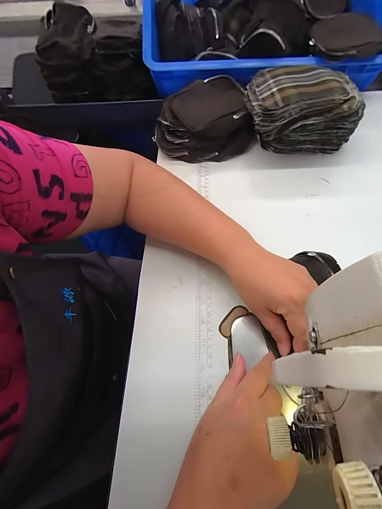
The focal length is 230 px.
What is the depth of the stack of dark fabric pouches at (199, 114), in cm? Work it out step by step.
Endpoints: (155, 131), (255, 131)
True size ≈ 19.7 cm
Size in the image = 255 − 155 = 100 px
Depth = focal length × true size / size in the image = 230 × 19.7 / 100 = 45.3 cm
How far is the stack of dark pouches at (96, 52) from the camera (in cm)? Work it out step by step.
Endpoints: (35, 52), (142, 52)
True size ≈ 25.0 cm
Size in the image = 142 − 35 = 107 px
Depth = focal length × true size / size in the image = 230 × 25.0 / 107 = 53.7 cm
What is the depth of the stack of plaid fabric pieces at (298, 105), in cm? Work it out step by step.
Endpoints: (247, 106), (365, 106)
True size ≈ 22.0 cm
Size in the image = 365 − 247 = 118 px
Depth = focal length × true size / size in the image = 230 × 22.0 / 118 = 42.9 cm
